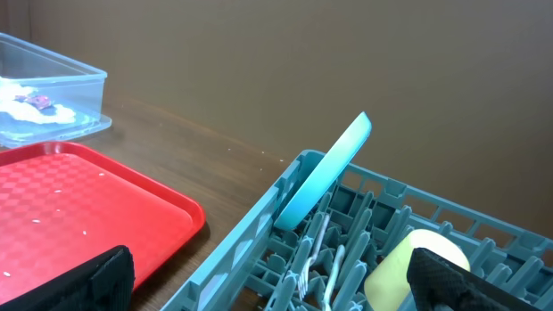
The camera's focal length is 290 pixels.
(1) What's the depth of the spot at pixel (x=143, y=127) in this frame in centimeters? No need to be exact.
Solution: 61
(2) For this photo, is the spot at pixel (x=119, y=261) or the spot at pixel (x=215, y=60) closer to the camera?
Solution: spot at pixel (x=119, y=261)
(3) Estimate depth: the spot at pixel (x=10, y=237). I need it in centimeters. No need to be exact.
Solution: 29
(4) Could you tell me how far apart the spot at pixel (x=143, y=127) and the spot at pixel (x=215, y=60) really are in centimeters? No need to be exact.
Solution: 22
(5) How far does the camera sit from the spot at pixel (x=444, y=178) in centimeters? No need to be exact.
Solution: 56
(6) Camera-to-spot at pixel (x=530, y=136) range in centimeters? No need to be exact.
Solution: 49
